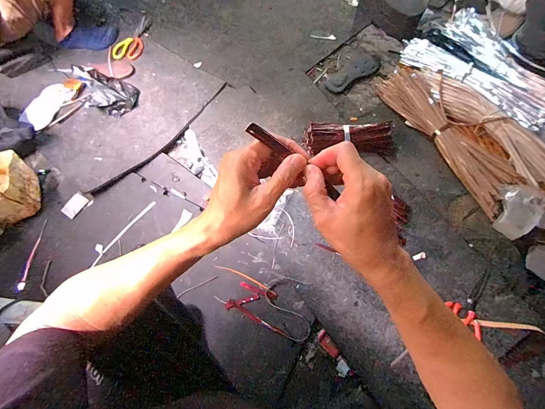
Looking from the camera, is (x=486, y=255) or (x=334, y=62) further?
(x=334, y=62)

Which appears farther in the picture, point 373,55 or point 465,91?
point 373,55

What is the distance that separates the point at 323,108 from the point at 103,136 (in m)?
0.759

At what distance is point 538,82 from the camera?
901mm

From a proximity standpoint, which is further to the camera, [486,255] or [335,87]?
[335,87]

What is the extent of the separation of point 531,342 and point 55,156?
4.630ft

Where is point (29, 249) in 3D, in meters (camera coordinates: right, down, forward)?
(-0.679, 0.126, 0.805)

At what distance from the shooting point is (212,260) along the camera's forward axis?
2.535ft

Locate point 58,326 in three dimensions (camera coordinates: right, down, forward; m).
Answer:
(-0.227, 0.129, 0.305)

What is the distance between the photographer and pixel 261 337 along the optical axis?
2.326ft

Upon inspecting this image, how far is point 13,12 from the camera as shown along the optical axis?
3.164ft

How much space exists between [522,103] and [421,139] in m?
0.273

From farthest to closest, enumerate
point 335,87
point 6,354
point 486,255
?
point 335,87
point 486,255
point 6,354

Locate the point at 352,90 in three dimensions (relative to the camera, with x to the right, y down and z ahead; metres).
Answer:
(0.274, -0.390, 0.987)

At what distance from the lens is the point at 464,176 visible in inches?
32.63

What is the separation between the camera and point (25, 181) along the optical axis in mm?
823

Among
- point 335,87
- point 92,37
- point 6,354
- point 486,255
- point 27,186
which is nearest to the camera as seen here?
point 6,354

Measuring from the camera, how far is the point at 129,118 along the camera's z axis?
102.8cm

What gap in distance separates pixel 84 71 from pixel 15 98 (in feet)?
1.130

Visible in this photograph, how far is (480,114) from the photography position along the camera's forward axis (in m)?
0.833

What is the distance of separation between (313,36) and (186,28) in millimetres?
527

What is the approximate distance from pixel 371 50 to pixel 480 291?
0.875 m

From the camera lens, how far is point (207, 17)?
3.958 feet
